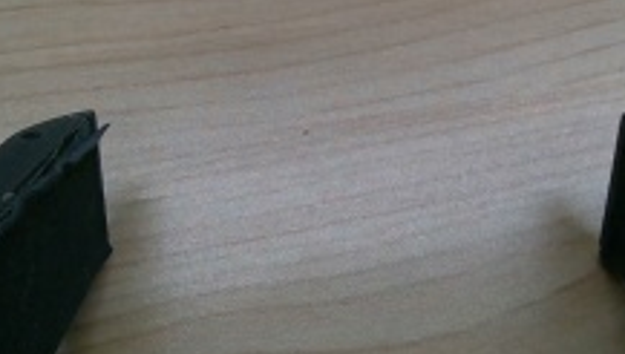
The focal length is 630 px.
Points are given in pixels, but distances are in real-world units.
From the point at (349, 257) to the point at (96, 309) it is 4.0 centimetres.
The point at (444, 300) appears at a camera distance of 10.0 centimetres.
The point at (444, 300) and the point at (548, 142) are 3.4 centimetres apart.
